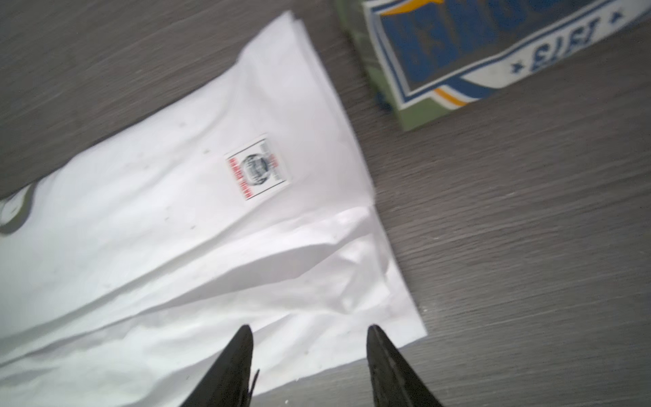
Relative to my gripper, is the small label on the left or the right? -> Left, no doubt.
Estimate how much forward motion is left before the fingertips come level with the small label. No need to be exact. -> 111 mm from the fingertips.
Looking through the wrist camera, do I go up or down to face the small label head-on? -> Up.
